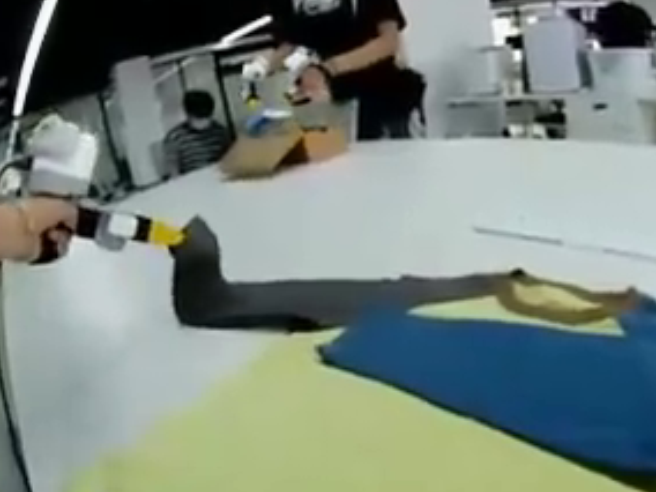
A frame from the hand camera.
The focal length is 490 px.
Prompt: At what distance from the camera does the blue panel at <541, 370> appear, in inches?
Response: 12.2

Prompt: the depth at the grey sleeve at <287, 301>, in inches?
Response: 20.0

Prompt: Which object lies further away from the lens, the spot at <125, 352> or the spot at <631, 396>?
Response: spot at <125, 352>

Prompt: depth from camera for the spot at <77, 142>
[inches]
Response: 16.9

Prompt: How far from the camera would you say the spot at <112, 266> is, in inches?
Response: 34.9

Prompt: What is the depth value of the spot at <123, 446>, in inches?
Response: 13.7

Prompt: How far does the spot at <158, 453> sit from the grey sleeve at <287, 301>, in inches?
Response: 8.7

